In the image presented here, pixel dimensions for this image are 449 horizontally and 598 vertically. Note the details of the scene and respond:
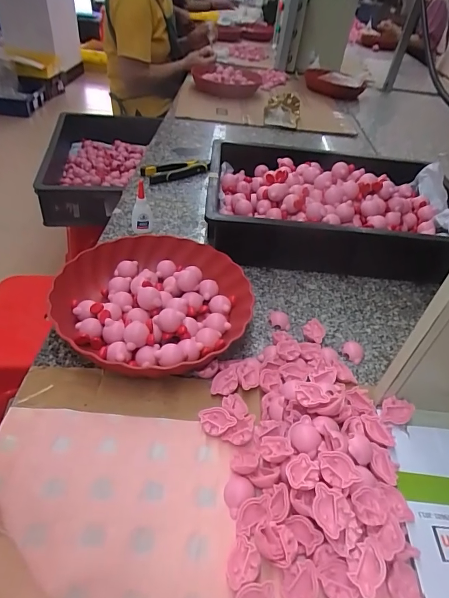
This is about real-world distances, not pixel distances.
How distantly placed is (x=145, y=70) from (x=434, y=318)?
138.5 centimetres

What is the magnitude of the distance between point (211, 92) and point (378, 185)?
792 mm

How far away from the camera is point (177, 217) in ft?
2.285

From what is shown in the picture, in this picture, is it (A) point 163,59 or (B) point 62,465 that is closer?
(B) point 62,465

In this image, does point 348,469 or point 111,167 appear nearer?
point 348,469

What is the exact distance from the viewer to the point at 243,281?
52.3 cm

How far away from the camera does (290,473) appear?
340 millimetres

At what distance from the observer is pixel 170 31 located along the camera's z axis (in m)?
1.347

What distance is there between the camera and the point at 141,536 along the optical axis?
1.050 ft

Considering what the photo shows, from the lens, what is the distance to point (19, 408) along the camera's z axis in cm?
39.1

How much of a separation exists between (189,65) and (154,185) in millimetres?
828

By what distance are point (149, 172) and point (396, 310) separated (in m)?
0.524

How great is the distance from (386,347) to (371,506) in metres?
0.243

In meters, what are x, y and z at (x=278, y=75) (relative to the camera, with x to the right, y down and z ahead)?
(0.192, -0.790, 1.391)

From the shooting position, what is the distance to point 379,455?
1.201 feet

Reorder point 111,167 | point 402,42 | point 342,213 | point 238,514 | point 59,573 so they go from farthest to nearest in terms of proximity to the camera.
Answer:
point 402,42, point 111,167, point 342,213, point 238,514, point 59,573

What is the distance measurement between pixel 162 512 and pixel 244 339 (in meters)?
0.225

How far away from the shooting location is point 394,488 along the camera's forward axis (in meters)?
0.346

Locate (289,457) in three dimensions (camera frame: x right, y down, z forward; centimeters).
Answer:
(5.9, 14.4, 35.7)

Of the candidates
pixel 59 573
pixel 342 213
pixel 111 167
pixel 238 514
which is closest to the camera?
pixel 59 573

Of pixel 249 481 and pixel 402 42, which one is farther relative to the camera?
pixel 402 42

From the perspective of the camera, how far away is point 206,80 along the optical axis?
48.05 inches

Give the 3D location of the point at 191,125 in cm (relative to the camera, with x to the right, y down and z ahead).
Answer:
(-8.8, -45.6, 103.0)
